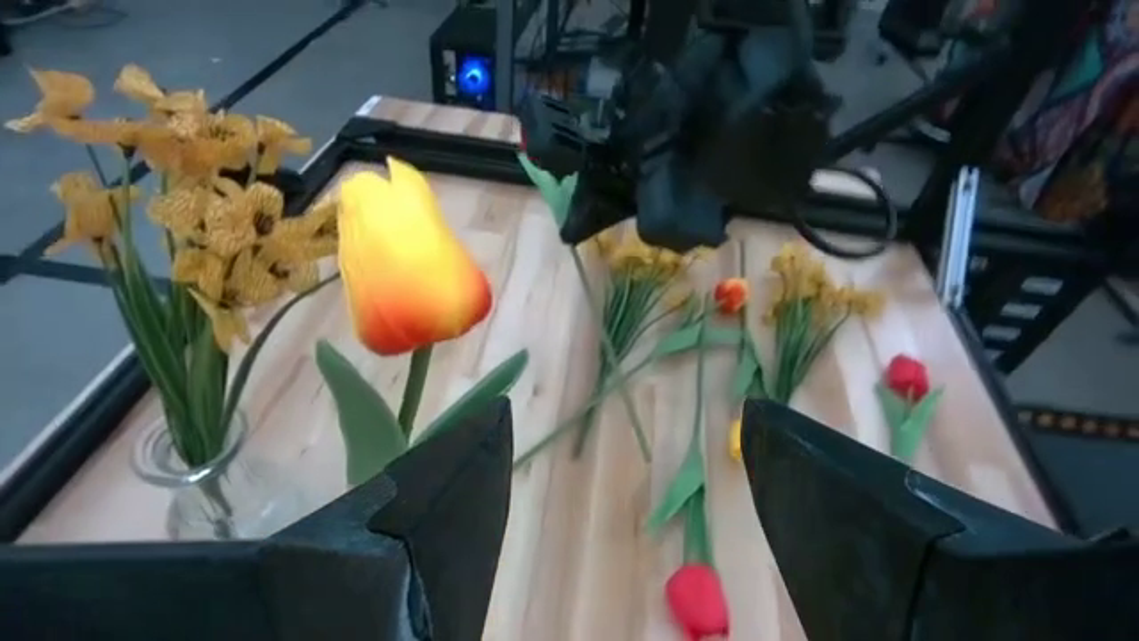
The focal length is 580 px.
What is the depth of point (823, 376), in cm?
54.4
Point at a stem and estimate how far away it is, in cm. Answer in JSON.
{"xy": [413, 376], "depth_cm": 15.2}
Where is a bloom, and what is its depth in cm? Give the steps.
Pixel: (417, 287)
Opposite edges: (342, 272), (454, 238)
Apparent size = sqrt((454 - 342)^2 + (272 - 238)^2) = 117 px
Real size: about 2.6 cm
Depth = focal length * real size / apparent size = 580 * 2.6 / 117 = 12.9 cm
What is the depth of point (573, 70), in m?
2.581
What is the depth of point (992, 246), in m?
0.713
